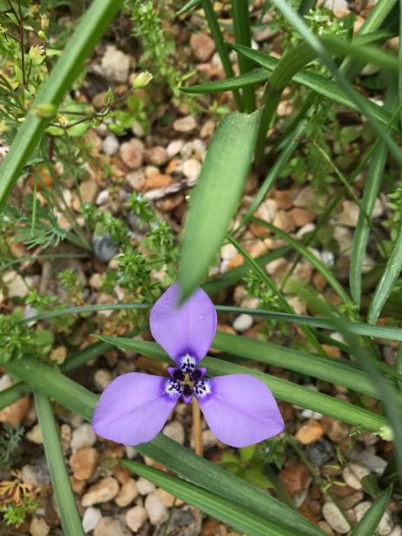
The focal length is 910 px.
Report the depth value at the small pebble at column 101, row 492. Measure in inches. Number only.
11.7
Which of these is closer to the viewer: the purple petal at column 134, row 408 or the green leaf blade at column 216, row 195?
green leaf blade
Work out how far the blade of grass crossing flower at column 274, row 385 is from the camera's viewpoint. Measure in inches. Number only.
9.6
